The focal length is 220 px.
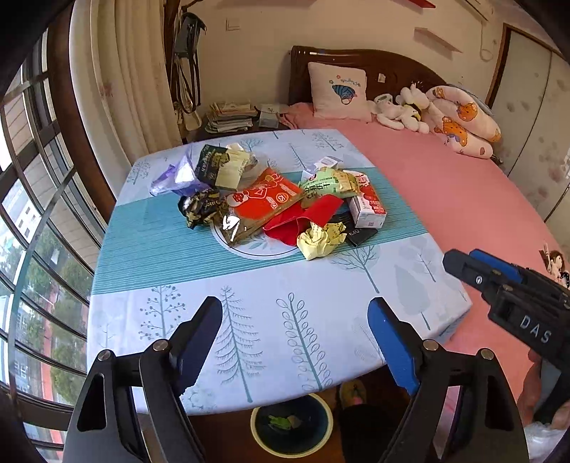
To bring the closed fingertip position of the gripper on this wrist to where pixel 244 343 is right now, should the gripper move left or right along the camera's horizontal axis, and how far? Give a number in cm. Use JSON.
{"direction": "left", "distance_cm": 6.1}

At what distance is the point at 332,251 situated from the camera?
36.3cm

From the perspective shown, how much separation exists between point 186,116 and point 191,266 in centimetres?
98.3

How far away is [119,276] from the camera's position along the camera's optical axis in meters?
0.298

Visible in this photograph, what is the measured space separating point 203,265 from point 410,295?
338 mm

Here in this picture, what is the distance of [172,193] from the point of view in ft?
1.447

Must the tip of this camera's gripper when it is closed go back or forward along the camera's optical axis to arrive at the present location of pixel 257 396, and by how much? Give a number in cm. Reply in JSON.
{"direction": "forward", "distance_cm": 8.7}

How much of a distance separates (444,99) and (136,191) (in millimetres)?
2032

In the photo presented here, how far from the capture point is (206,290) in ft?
0.995

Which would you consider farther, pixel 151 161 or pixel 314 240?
pixel 151 161

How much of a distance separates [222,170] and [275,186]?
0.367ft

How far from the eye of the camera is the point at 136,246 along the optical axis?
34.2 centimetres

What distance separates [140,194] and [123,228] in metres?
0.111

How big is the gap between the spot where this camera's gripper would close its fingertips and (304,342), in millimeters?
167

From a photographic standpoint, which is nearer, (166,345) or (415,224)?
(166,345)

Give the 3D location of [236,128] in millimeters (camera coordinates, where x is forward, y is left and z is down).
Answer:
(1090, 314, -639)

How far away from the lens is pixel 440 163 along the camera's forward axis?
3.226 ft

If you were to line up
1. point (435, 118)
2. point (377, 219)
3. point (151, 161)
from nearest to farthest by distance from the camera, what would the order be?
point (377, 219) < point (151, 161) < point (435, 118)

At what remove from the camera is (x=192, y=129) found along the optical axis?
964 mm

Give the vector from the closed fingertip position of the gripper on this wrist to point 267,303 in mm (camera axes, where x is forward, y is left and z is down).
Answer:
(167, 35, 52)

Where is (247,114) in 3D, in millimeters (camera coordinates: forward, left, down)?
(1096, 260, -735)

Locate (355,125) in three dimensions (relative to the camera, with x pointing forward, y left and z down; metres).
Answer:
(1.133, -0.372, -0.687)

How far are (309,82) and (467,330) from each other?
1.545 meters

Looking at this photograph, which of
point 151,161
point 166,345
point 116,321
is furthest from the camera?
point 151,161

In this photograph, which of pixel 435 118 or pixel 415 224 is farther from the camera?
pixel 435 118

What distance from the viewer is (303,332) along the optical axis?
27.4 centimetres

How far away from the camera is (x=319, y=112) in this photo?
3.772 feet
